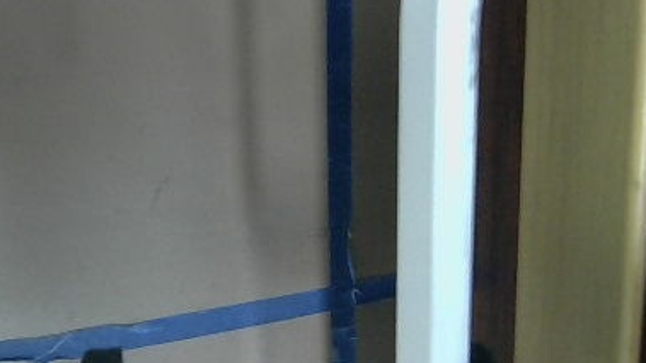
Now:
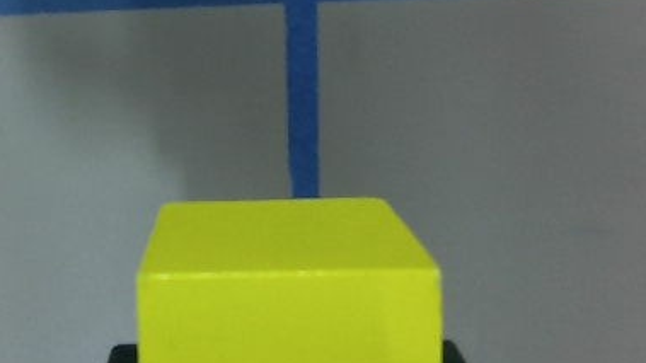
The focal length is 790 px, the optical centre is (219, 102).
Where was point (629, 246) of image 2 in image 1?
out of view
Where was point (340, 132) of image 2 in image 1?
out of view
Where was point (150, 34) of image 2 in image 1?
out of view
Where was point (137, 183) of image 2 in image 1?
out of view
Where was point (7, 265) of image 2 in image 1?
out of view
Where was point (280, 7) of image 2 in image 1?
out of view
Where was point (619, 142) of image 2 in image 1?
out of view
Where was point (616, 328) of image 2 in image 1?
out of view
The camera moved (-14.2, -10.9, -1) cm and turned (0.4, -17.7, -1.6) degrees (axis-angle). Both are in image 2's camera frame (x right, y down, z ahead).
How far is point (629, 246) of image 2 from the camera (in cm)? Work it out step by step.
Same point in image 1: out of view, so can't triangulate
Estimated depth ≈ 26.5 cm
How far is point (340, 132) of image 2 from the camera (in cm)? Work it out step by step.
Same point in image 1: out of view, so can't triangulate
Estimated depth ≈ 25.7 cm
